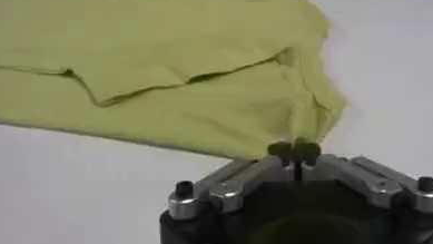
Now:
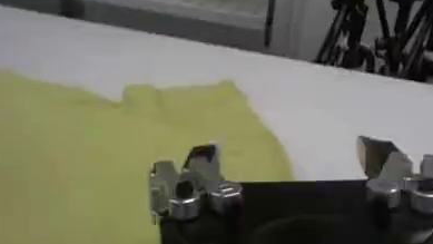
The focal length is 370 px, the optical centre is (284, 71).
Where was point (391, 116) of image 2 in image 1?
[407, 30]
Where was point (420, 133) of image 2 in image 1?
out of view
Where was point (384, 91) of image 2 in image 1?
[396, 4]
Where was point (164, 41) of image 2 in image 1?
out of view
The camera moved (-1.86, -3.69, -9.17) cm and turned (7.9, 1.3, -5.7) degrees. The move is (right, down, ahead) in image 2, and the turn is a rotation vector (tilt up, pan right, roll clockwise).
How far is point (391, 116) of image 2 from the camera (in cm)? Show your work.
Same point in image 1: (407, 30)
Lens distortion: small
Without the rotation = (407, 30) rotated by (-7.9, -1.3, 5.7) degrees = (398, 93)
Shift in y = 93 - 116 = -23 px
Pixels from centre = 93 - 71 = 22 px
Depth = (focal length · move down - pixels from centre · move ahead) / shift = (370 · (-3.69) - 22 · (-9.17)) / (-23) = (-1365.3 - (-201.74)) / (-23) = -1163.56 / (-23) = 50.6 cm
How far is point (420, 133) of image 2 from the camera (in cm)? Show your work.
Same point in image 1: out of view, so can't triangulate
Depth ≈ 47.4 cm
